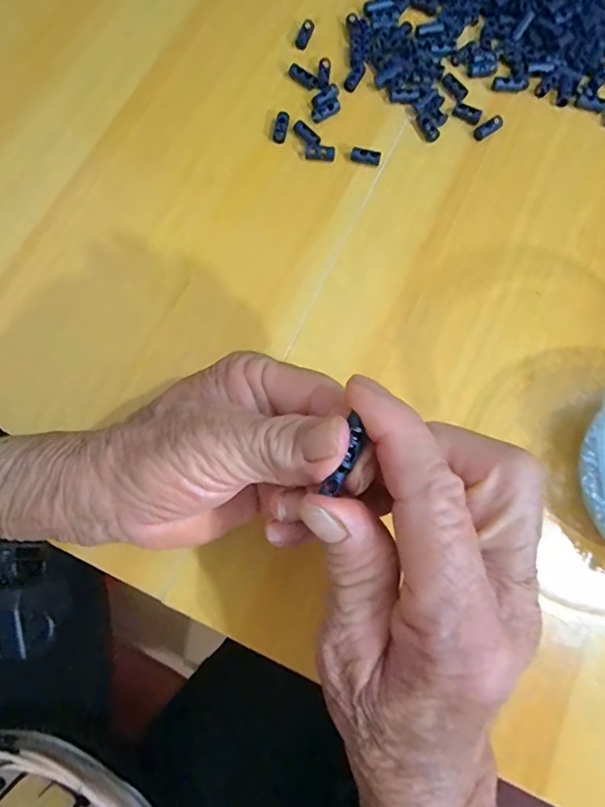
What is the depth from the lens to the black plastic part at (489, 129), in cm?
30.5
